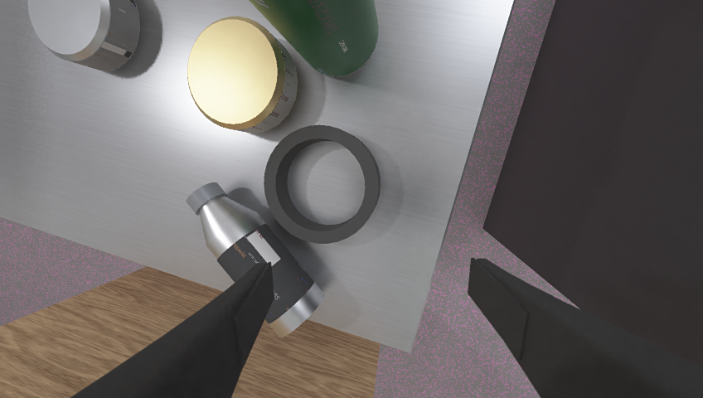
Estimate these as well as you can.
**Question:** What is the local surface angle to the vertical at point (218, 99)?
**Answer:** About 90°

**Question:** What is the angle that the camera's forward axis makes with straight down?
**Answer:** About 13°

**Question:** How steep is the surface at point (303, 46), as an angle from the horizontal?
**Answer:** About 90°

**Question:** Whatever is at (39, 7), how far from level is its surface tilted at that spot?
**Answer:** About 0°

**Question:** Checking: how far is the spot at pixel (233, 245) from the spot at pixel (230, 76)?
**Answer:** About 13 centimeters

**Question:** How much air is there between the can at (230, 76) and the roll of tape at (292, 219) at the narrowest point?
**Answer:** About 2 centimeters

